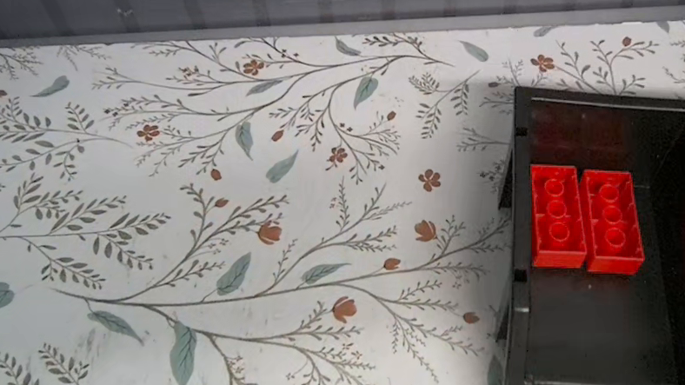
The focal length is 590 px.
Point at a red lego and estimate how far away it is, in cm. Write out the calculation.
Position in the image: (610, 192)
Endpoints: (610, 171), (616, 273)
Size in the image = √((616 − 610)² + (273 − 171)²) = 102 px
Physical size ≈ 6.4 cm
Distance from the camera = focal length × physical size ÷ size in the image = 590 × 6.4 ÷ 102 = 37.0 cm
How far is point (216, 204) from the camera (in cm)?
40.5
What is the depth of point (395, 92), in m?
0.46
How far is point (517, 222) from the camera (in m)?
0.32
